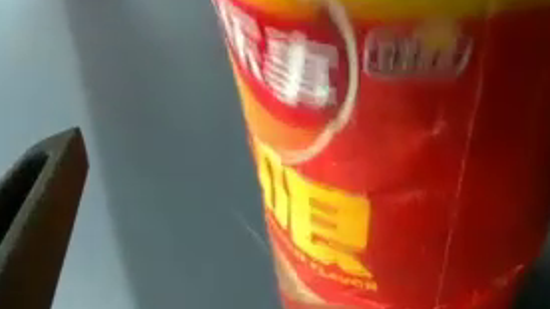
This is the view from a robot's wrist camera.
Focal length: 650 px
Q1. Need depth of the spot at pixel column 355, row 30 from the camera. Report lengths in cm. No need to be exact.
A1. 8 cm

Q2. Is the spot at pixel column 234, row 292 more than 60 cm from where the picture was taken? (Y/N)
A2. N

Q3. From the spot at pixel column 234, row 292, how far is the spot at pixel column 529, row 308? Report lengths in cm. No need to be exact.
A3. 11 cm

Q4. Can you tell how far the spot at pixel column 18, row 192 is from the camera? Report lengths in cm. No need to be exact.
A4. 10 cm

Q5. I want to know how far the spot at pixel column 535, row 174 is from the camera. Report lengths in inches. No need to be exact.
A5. 4 in

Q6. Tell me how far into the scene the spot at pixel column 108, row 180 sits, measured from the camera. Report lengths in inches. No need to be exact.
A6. 12 in

